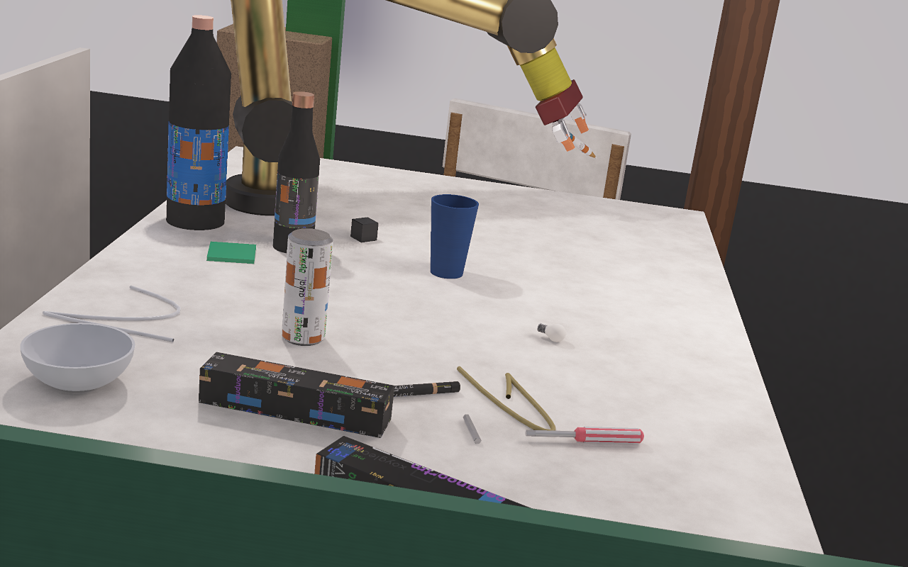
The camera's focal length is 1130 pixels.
**Question:** Does the block at (364,229) or the bowl at (77,353) sit farther from the camera?
**Answer:** the block

**Question:** Tell me the distance from the viewpoint to the spot at pixel (178,131). Roughly is fine. Don't use digits.
**Answer:** five feet

**Question:** what is distance of the spot at pixel (586,139) to the camera
Roughly is fine. Don't use digits.
**Answer:** eight feet

